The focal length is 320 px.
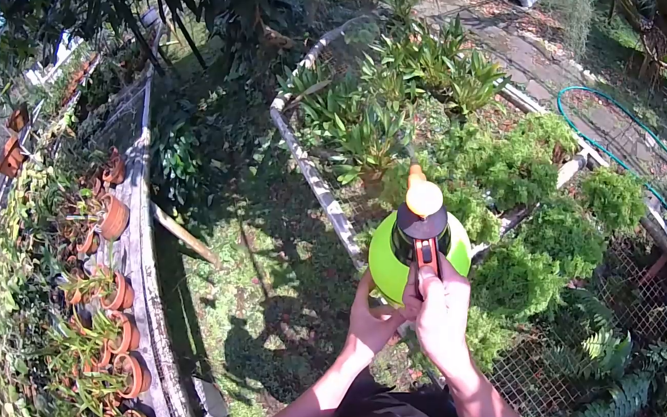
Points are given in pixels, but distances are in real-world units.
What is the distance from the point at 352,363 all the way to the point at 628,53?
3.30m

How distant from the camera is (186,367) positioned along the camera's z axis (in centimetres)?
132.5

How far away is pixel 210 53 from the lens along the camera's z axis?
2916 mm

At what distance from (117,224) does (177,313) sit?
836mm

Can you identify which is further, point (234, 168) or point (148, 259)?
point (234, 168)

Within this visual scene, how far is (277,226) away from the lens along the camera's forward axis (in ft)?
6.16

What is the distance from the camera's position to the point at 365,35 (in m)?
1.41

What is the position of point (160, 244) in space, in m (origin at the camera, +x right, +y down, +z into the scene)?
(-1.266, 0.267, 2.040)

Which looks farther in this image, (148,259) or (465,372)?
(148,259)

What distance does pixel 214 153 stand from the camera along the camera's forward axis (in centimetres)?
225.4

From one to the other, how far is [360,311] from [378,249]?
111 mm

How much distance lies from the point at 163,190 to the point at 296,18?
4.788 ft

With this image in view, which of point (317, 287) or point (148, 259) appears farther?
point (317, 287)

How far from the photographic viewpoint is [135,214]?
1.19 metres

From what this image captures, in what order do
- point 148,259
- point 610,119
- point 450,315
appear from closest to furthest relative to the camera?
point 450,315, point 148,259, point 610,119

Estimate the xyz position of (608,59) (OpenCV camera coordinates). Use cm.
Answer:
(225.9, -125.7, 165.2)

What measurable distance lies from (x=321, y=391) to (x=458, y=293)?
26.2 centimetres

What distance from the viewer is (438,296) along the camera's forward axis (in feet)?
0.90

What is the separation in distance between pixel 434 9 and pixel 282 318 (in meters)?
2.85

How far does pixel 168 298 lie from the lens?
5.915 ft

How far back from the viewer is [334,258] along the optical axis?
1685 millimetres

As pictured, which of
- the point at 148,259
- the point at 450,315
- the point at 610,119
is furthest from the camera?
the point at 610,119

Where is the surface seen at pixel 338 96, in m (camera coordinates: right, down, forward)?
(0.012, -0.437, 1.186)
